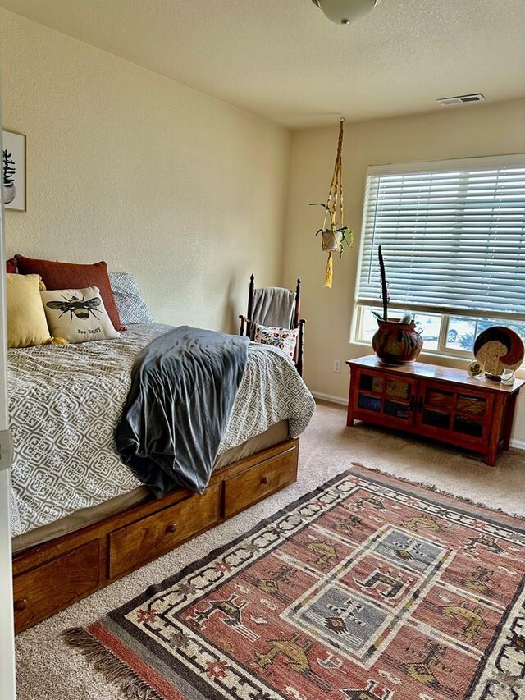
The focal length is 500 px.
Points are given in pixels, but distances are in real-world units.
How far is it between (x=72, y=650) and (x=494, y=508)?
2.23 metres

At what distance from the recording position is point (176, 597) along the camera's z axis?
6.12 feet

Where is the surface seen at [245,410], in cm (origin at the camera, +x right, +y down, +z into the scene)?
(-8, 29, 241)

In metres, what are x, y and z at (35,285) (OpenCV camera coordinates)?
(-1.14, -0.33, 2.53)

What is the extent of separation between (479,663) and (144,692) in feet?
3.53

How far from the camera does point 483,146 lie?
149 inches

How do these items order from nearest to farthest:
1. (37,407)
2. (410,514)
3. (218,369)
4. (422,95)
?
(37,407) → (218,369) → (410,514) → (422,95)

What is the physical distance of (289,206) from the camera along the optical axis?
4.88m

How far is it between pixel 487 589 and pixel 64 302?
237cm

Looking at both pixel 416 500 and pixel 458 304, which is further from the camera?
pixel 458 304

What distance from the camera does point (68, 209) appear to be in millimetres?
3143

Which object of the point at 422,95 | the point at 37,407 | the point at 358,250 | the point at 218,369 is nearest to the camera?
the point at 37,407

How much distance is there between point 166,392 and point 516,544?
1.82 m

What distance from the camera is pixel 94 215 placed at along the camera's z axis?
10.8 ft

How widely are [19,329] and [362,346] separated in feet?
9.87

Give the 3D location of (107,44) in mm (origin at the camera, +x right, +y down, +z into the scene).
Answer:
(-943, -1851, 3047)

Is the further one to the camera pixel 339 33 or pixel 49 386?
pixel 339 33

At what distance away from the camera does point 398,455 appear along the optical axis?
3508 millimetres

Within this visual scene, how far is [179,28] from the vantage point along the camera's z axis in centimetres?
275

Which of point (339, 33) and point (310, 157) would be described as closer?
point (339, 33)

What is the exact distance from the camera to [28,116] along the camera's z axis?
286cm

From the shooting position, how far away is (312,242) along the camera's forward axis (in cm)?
477

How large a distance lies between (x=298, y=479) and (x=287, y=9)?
2.49 meters
